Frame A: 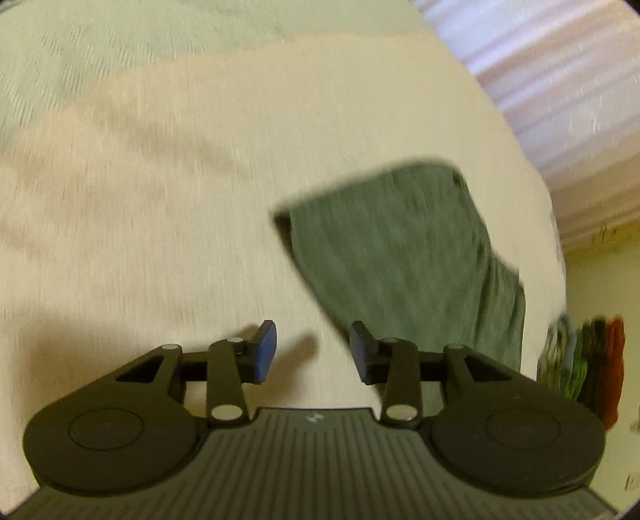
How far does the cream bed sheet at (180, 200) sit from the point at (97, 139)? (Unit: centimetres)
7.2 cm
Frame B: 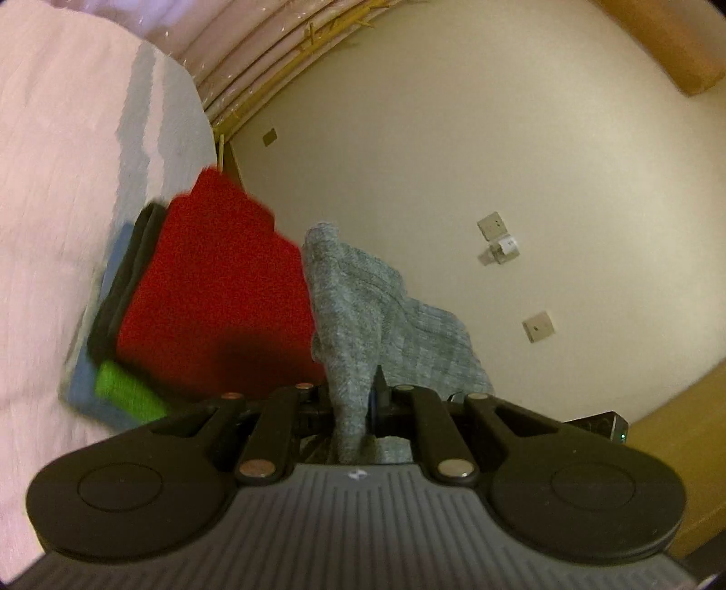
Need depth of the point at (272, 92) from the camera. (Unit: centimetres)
121.0 cm
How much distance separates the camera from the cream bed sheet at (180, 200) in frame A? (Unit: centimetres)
17.0 cm
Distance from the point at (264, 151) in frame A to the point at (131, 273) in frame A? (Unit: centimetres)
13.6 cm
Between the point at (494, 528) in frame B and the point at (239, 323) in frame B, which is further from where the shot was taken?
the point at (239, 323) in frame B
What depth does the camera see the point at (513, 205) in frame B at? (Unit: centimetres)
102.8 cm
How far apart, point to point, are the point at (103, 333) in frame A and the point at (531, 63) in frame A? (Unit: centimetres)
171.8 cm
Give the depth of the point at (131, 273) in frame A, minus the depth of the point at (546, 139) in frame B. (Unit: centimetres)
-82.6 cm
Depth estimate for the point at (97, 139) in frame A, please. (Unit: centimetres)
13.4 cm
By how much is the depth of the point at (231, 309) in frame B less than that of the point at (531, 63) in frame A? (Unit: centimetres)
68.7 cm
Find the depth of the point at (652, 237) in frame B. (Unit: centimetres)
85.1 cm
